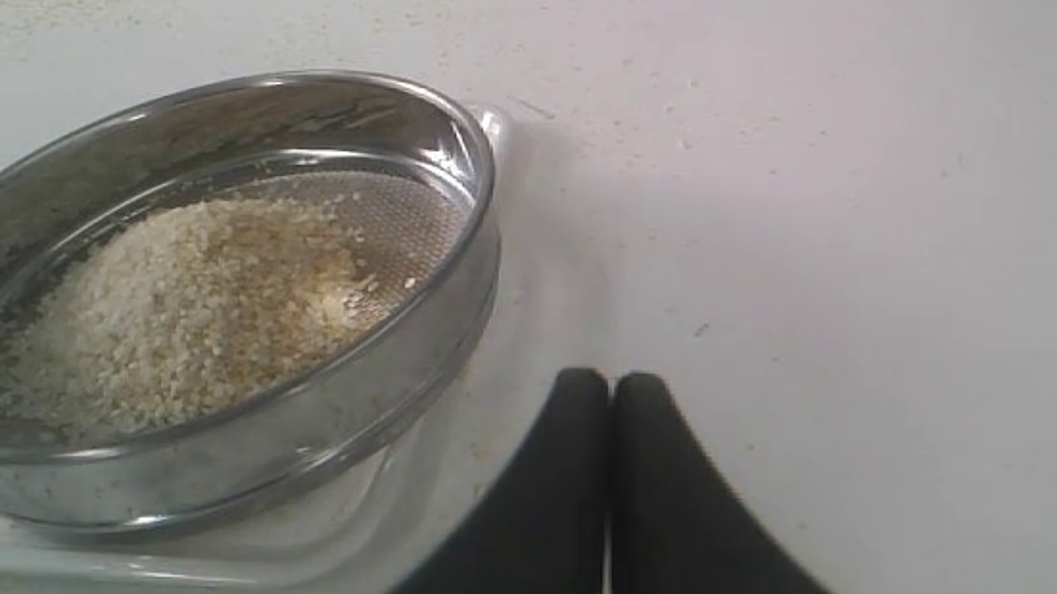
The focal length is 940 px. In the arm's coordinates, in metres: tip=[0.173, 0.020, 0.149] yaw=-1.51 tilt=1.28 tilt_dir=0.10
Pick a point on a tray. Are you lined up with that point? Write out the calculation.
Tray: pixel (233, 554)
Going straight down, the gripper lands: below the picture
Gap right in the picture ≈ -0.136 m
Gap up in the picture ≈ 0.092 m
Picture right, in the arm's axes = (cos(yaw), sin(yaw)) = (cos(-1.51), sin(-1.51)) = (0.061, -0.998)
Picture up, in the arm's axes = (-sin(yaw), cos(yaw)) = (0.998, 0.061)
Move = gap right × picture right + gap up × picture up = -0.136 × (0.061, -0.998) + 0.092 × (0.998, 0.061) = (0.084, 0.141) m
New position = tip + move = (0.173, 0.020) + (0.084, 0.141) = (0.257, 0.161) m
Distance to move = √(0.084² + 0.141²) = 0.164 m
Lined up (within 0.02 m)? 0.164 ≥ 0.02, so no
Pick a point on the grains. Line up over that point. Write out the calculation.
Grains: pixel (171, 303)
Going straight down, the gripper lands: below the picture
Gap right in the picture ≈ -0.183 m
Gap up in the picture ≈ 0.188 m
Picture right, in the arm's axes = (cos(yaw), sin(yaw)) = (cos(-1.51), sin(-1.51)) = (0.061, -0.998)
Picture up, in the arm's axes = (-sin(yaw), cos(yaw)) = (0.998, 0.061)
Move = gap right × picture right + gap up × picture up = -0.183 × (0.061, -0.998) + 0.188 × (0.998, 0.061) = (0.176, 0.194) m
New position = tip + move = (0.173, 0.020) + (0.176, 0.194) = (0.349, 0.214) m
Distance to move = √(0.176² + 0.194²) = 0.262 m
Already lined up (within 0.02 m)? 0.262 ≥ 0.02, so no
